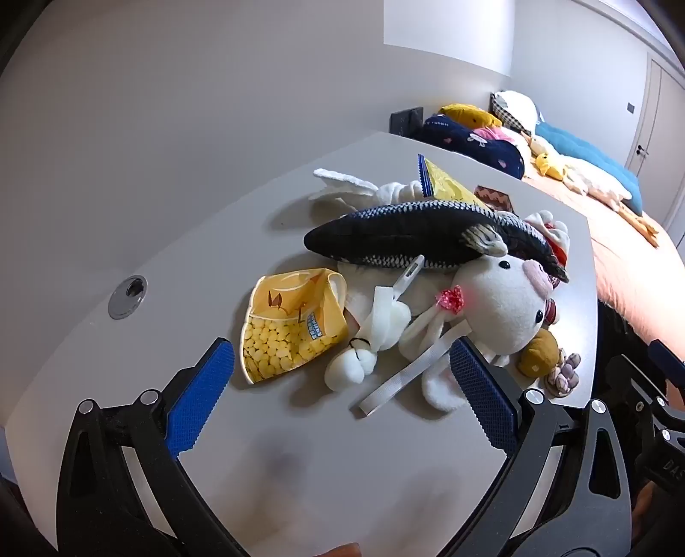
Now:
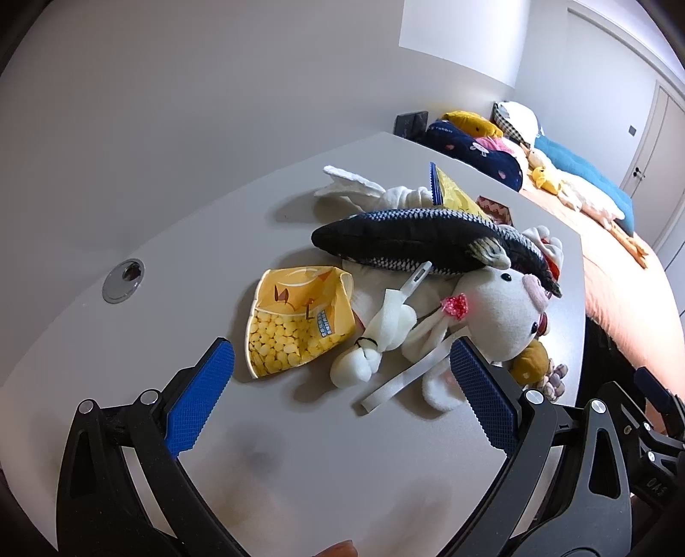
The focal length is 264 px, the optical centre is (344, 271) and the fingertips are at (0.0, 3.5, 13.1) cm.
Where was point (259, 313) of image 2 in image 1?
[253, 320]
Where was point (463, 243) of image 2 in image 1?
[456, 232]
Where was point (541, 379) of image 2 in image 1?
[552, 371]
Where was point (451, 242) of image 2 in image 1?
[443, 233]
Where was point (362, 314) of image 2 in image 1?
[358, 314]
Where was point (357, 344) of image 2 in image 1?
[350, 345]
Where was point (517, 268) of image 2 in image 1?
[518, 255]
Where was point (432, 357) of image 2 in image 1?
[430, 355]
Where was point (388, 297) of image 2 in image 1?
[378, 294]
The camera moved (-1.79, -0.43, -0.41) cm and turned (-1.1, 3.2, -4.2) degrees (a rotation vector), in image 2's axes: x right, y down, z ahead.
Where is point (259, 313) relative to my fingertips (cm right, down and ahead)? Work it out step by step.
Same point in image 1: (253, 320)
Lens distortion: small
Corrected for the turn = (253, 320) rotated by (1.1, -3.2, 4.2) degrees = (233, 308)
Disparity in x = 233 - 259 = -26 px
Pixels from centre = 233 - 344 = -111 px
Depth = (focal length * move right - pixels from centre * move ahead) / disparity = (264 * (-1.79) - (-111) * (-0.41)) / (-26) = (-472.56 - 45.51) / (-26) = -518.07 / (-26) = 19.9 cm
Right of the camera ~ -6.7 cm
Down from the camera ~ 3.3 cm
Offset = (right, down, depth) - fingertips = (-6.7, 3.3, 19.9) - (0.0, 3.5, 13.1) = (-6.7, -0.2, 6.8) cm
If I closed now, would that point be between the fingertips? no
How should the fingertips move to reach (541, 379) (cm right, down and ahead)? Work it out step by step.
Same point in image 1: (552, 371)
Lens distortion: too large to triangulate
Depth ~ 17.3 cm
Right of the camera ~ 17.6 cm
Down from the camera ~ 9.7 cm
Offset = (right, down, depth) - fingertips = (17.6, 9.7, 17.3) - (0.0, 3.5, 13.1) = (17.6, 6.2, 4.2) cm
If I closed now, would that point be between the fingertips? no
